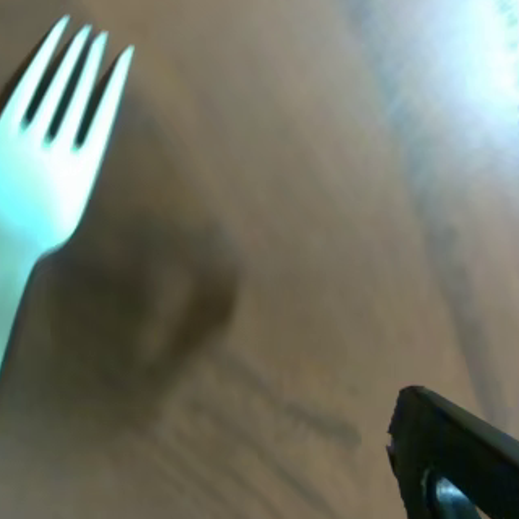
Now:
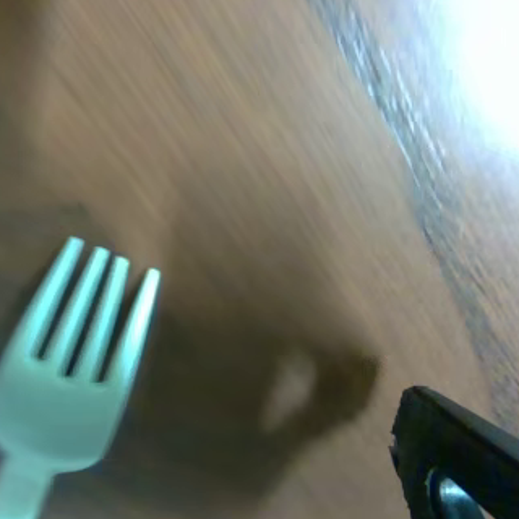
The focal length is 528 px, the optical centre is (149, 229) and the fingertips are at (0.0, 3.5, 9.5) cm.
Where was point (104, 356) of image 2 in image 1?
[82, 125]
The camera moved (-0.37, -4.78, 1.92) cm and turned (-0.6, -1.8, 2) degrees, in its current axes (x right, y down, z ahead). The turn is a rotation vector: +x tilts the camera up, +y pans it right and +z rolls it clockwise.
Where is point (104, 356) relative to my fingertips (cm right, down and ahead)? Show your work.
Match in image 1: (82, 125)
Lens distortion: small
Without the rotation = (82, 125) rotated by (0.6, 1.8, -2) degrees = (95, 122)
Shift in y = 122 − 356 = -234 px
Pixels from centre = 122 − 229 = -107 px
Depth = (focal length × move down − pixels from centre × move ahead) ÷ shift = (528 × (-4.78) − (-107) × 1.92) ÷ (-234) = (-2523.84 − (-205.44)) ÷ (-234) = -2318.4 ÷ (-234) = 9.9 cm
Right of the camera = (x − centre x) × depth ÷ focal length = (104 − 149) × 9.9 ÷ 528 = -0.8 cm
Down from the camera = (y − centre y) × depth ÷ focal length = (356 − 229) × 9.9 ÷ 528 = 2.4 cm
From the fingertips = (right, down, depth) − fingertips = (-0.8, 2.4, 9.9) − (0.0, 3.5, 9.5) = (-0.8, -1.1, 0.4) cm
Is that point where the fingertips would close? maybe
